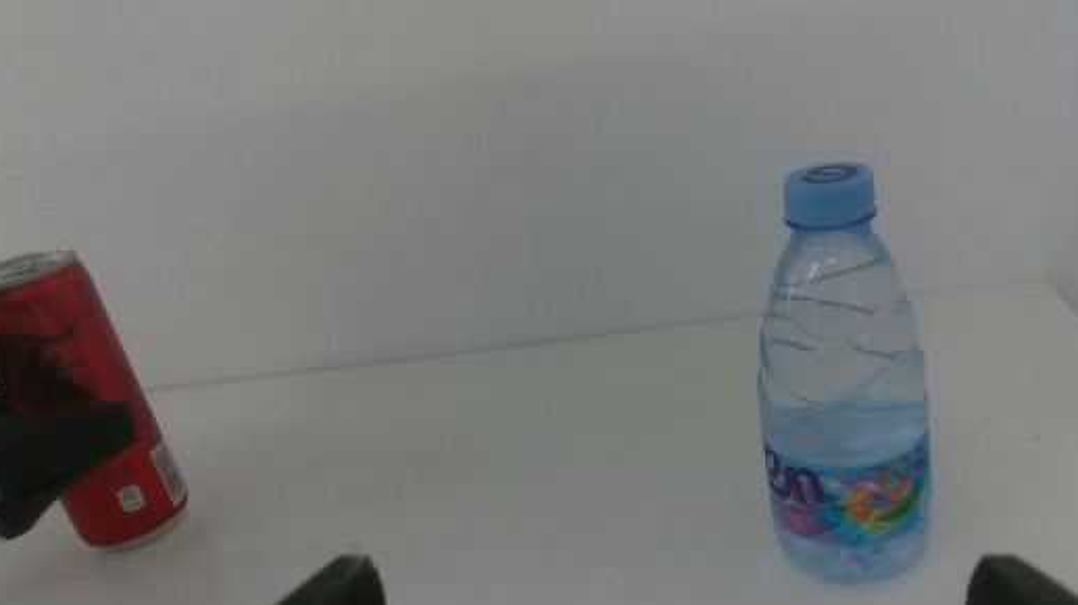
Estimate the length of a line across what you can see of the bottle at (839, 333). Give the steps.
Actual size ≈ 16.0 cm
Opposite edges: (833, 165), (850, 580)
Apparent size = sqrt((850 - 833)^2 + (580 - 165)^2) = 415 px
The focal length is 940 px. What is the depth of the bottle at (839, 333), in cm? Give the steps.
Distance from the camera = focal length * actual size / apparent size = 940 * 16.0 / 415 = 36.2 cm
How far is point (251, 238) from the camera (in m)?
0.630
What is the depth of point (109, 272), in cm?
65.0
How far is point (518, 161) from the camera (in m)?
0.590
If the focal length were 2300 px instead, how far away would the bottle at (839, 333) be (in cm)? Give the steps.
Distance from the camera = focal length * actual size / apparent size = 2300 * 16.0 / 415 = 88.7 cm
